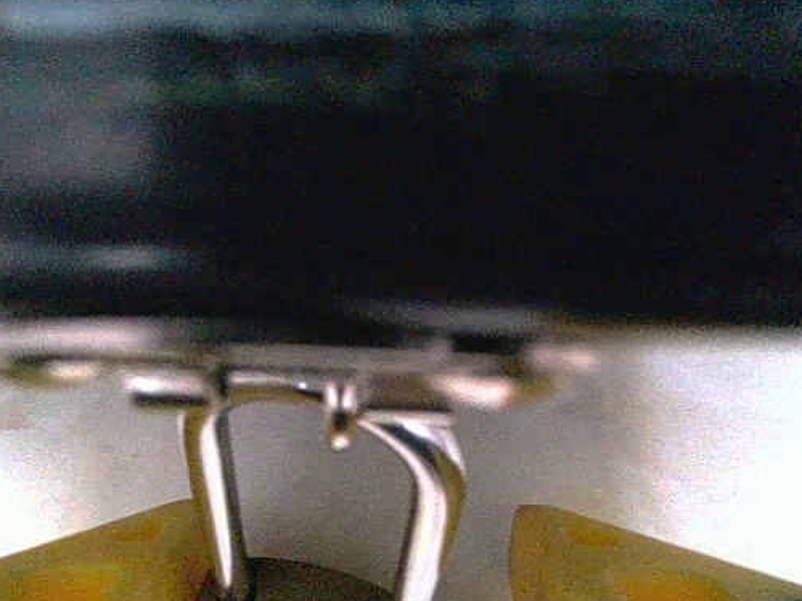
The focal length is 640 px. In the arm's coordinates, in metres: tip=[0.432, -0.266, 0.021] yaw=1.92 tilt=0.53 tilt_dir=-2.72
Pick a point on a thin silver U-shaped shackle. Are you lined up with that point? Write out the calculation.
Thin silver U-shaped shackle: at (220, 515)
Going straight down, the gripper lands at: (365, 524)
Error right in the image ≈ -0.018 m
Error up in the image ≈ 0.007 m
Image right, in the arm's axes = (cos(yaw), sin(yaw)) = (cos(1.92), sin(1.92)) = (-0.342, 0.940)
Image up, in the arm's axes = (-sin(yaw), cos(yaw)) = (-0.940, -0.342)
Move = error right * image right + error up * image up = -0.018 * (-0.342, 0.940) + 0.007 * (-0.940, -0.342) = (0.000, -0.019) m
Target = tip + move = (0.432, -0.266) + (0.000, -0.019) = (0.432, -0.285) m
Length of the move = sqrt(0.000^2 + (-0.019)^2) = 0.019 m
Lined up (within 0.02 m)? 0.019 < 0.02, so yes
